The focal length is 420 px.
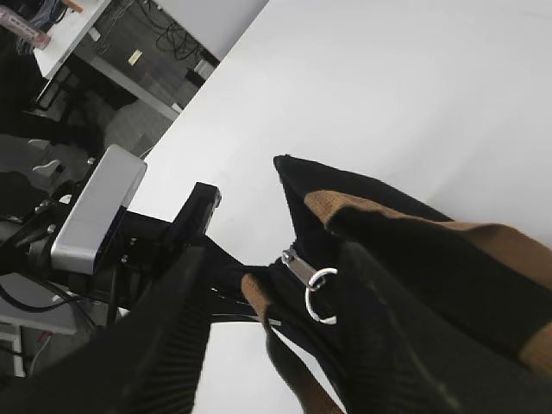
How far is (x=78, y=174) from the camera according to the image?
8.865 feet

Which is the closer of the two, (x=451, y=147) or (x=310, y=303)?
(x=310, y=303)

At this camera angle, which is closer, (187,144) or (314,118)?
(314,118)

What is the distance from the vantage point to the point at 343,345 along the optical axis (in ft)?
0.361

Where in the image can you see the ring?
(321, 294)

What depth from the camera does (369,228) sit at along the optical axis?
222 mm

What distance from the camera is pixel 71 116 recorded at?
9.832ft

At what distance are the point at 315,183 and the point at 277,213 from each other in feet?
0.861

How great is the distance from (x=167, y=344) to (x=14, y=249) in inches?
9.01

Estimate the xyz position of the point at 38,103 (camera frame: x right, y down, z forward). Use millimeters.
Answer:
(-1398, -515, 2492)

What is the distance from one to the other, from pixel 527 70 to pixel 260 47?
0.419 m

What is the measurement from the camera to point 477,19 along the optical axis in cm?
43.0

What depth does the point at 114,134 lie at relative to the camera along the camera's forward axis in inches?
106.35

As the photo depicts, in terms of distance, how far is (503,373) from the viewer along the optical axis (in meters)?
0.065

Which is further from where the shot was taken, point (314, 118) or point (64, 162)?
point (64, 162)

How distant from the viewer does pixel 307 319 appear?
8.10 inches

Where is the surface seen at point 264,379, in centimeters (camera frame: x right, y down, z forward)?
(-1.3, 18.7, 42.1)

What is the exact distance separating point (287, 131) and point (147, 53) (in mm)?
2590
